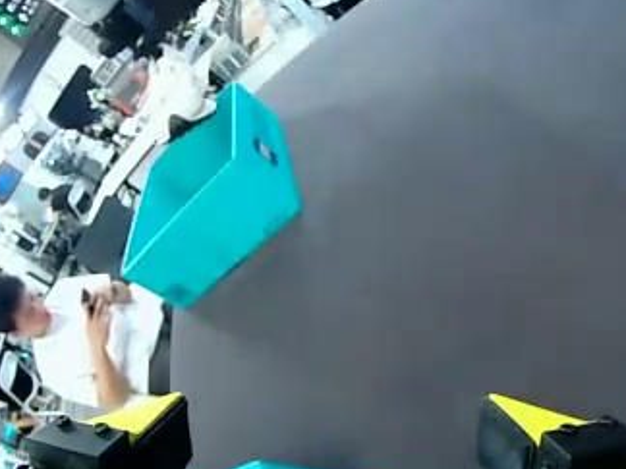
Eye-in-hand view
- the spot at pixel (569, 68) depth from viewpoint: 41 cm
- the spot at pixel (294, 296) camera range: 53 cm
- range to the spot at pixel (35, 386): 322 cm
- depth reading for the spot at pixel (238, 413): 48 cm
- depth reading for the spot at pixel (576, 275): 30 cm
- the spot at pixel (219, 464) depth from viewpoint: 46 cm
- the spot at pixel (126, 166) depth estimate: 246 cm
